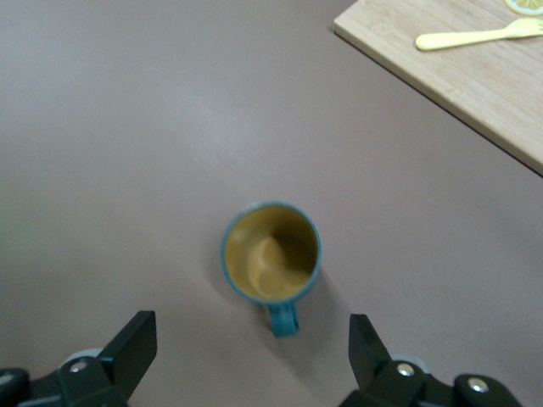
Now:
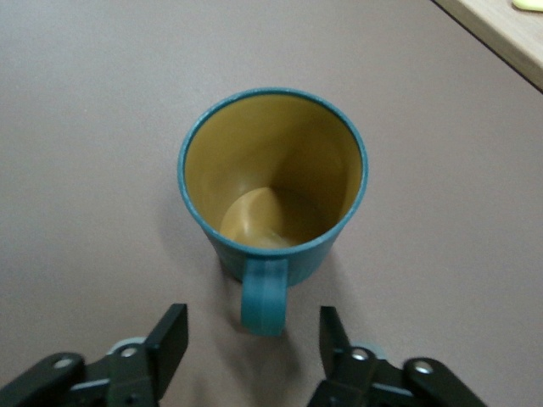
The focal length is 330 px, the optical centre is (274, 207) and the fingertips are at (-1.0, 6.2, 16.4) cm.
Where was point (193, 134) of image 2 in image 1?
[225, 240]
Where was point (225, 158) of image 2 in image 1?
[242, 239]
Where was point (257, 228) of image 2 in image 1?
[271, 266]
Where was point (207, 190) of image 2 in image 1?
[236, 260]
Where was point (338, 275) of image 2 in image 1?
[327, 282]
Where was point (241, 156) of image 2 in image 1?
[251, 232]
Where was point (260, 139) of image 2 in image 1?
[259, 222]
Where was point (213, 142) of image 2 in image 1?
[234, 237]
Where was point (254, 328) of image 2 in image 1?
[282, 337]
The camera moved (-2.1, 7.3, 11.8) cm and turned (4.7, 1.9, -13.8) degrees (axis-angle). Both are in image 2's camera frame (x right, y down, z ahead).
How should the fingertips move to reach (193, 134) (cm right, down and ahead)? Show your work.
Same point in image 1: (225, 240)
Lens distortion: small
With the camera's turn undone = (225, 240) rotated by (-4.7, -1.9, 13.8) degrees = (203, 253)
Shift in y = 253 − 134 = 119 px
Pixels from centre = 253 − 207 = 46 px
Depth = (focal length × move down − pixels from centre × move ahead) / shift = (330 × 7.3 − 46 × 11.8) / 119 = (2409 − 542.8) / 119 = 1866.2 / 119 = 15.7 cm
Right of the camera = (x − centre x) × depth / focal length = (193 − 274) × 15.7 / 330 = -3.9 cm
Down from the camera = (y − centre y) × depth / focal length = (134 − 207) × 15.7 / 330 = -3.5 cm
Offset = (right, down, depth) − fingertips = (-3.9, -3.5, 15.7) − (-1.0, 6.2, 16.4) = (-2.9, -9.7, -0.7) cm
Between the fingers? no
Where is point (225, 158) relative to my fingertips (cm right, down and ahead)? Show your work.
Same point in image 1: (242, 239)
Lens distortion: small
With the camera's turn undone = (242, 239) rotated by (-4.7, -1.9, 13.8) degrees = (221, 256)
Shift in y = 256 − 158 = 98 px
Pixels from centre = 256 − 207 = 49 px
Depth = (focal length × move down − pixels from centre × move ahead) / shift = (330 × 7.3 − 49 × 11.8) / 98 = (2409 − 578.2) / 98 = 1830.8 / 98 = 18.7 cm
Right of the camera = (x − centre x) × depth / focal length = (225 − 274) × 18.7 / 330 = -2.8 cm
Down from the camera = (y − centre y) × depth / focal length = (158 − 207) × 18.7 / 330 = -2.8 cm
Offset = (right, down, depth) − fingertips = (-2.8, -2.8, 18.7) − (-1.0, 6.2, 16.4) = (-1.8, -9.0, 2.3) cm
Between the fingers? no
